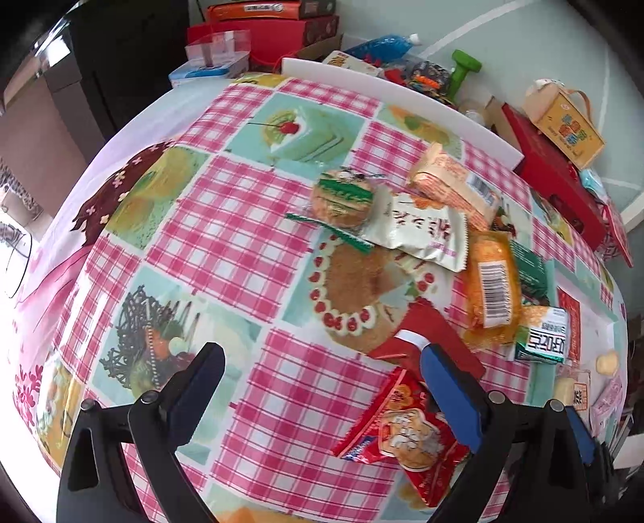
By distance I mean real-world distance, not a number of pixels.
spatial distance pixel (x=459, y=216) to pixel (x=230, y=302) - 7.9 inches.
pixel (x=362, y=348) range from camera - 6.5 inches.
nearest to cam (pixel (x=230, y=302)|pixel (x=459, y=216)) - Pixel (x=230, y=302).
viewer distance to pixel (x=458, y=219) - 7.4 inches.
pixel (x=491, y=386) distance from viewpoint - 6.4 inches.
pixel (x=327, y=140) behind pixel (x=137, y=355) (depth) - 3.4 inches.
